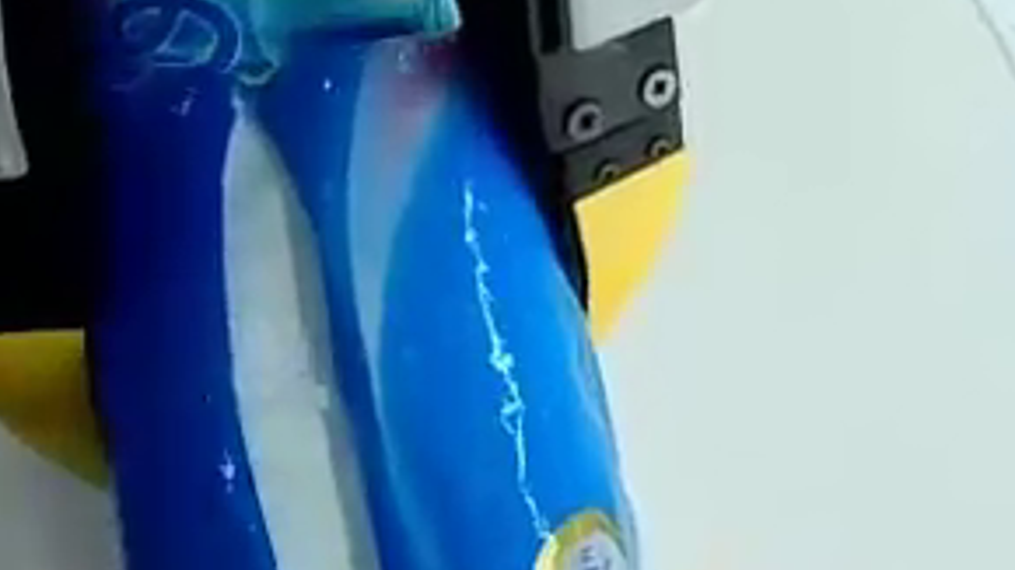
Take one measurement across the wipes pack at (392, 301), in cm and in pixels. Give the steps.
Physical size ≈ 6.2 cm
Edges: (91, 350), (561, 275)
Size in pixels = sqrt((561 - 91)^2 + (350 - 275)^2) = 476 px
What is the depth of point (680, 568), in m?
0.162
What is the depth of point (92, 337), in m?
0.089
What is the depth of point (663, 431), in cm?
17.3
